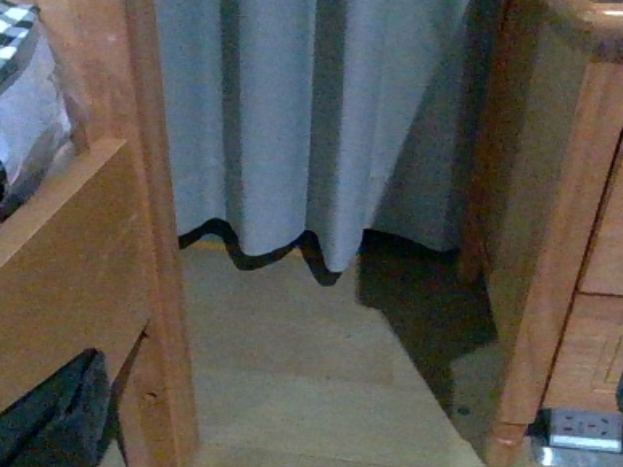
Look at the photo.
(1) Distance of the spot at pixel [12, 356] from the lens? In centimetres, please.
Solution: 31.8 cm.
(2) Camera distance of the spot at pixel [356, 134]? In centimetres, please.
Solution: 85.3 cm.
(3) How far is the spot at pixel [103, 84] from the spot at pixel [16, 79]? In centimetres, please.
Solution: 6.3 cm.
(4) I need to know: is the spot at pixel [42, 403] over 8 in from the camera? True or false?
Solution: False.
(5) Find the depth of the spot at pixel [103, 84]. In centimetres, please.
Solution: 42.6 cm.
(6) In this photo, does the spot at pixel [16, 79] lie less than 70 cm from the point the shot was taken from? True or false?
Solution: True.
